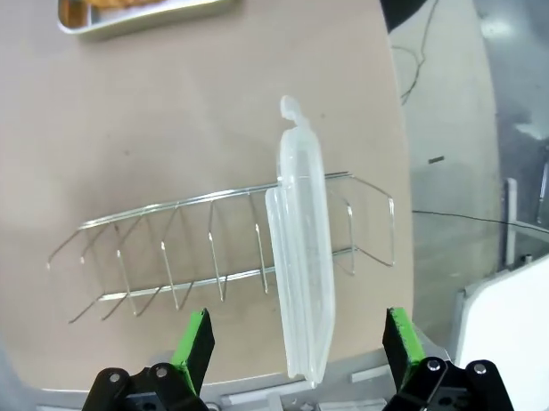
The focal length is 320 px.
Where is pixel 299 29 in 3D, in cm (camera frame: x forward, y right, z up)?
(31.2, 2.6, 19.1)

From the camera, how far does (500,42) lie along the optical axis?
4.149 feet

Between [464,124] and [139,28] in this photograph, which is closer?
[139,28]

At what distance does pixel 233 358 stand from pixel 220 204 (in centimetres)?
19.3

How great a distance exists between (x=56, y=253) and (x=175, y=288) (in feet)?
0.495

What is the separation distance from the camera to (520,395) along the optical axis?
496 millimetres

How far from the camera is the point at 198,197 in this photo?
0.326 m

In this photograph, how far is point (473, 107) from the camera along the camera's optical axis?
51.05 inches

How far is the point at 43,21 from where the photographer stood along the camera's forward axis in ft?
0.868

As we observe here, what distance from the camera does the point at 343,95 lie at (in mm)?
331

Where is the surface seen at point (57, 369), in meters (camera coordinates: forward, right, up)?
(0.335, -0.306, -0.227)

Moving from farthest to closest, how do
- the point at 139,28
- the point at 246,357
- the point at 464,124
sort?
the point at 464,124 → the point at 246,357 → the point at 139,28

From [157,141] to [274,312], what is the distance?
23.1cm

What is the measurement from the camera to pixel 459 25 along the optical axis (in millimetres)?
1225

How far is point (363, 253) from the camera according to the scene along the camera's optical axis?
0.363 metres

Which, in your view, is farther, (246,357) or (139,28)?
(246,357)

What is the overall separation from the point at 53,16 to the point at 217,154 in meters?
0.272
